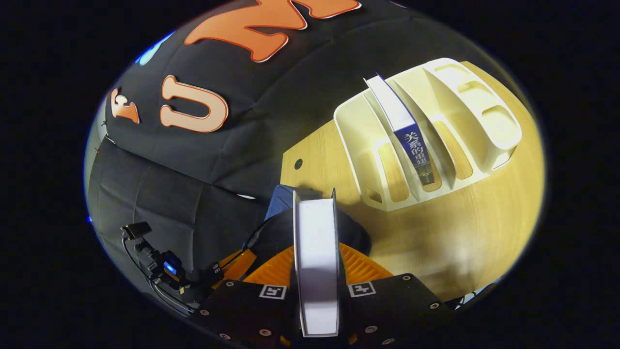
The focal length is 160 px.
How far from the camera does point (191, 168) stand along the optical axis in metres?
0.645

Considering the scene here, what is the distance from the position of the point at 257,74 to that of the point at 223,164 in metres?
0.548

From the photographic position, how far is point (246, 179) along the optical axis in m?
0.840

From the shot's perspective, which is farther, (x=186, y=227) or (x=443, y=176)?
(x=186, y=227)

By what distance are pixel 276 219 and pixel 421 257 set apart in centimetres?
31.1

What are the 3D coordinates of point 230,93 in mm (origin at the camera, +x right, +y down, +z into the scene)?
(-247, -297, 364)

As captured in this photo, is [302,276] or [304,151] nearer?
[302,276]

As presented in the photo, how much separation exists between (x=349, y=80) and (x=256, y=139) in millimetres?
464

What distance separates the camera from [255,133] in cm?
60.0

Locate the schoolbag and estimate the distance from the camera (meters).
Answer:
(283, 198), 0.485 meters

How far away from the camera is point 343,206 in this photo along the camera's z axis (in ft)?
1.439

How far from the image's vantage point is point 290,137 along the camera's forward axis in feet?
2.243

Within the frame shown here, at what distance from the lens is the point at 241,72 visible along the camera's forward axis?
300 mm

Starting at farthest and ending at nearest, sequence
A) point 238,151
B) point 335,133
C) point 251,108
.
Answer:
point 238,151 > point 335,133 > point 251,108

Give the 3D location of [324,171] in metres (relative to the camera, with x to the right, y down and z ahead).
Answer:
(0.048, -0.029, 0.550)

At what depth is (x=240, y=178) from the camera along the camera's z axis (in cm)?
81.9

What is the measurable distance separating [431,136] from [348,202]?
1.000ft

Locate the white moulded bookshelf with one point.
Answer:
(484, 121)

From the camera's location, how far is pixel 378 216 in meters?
0.344
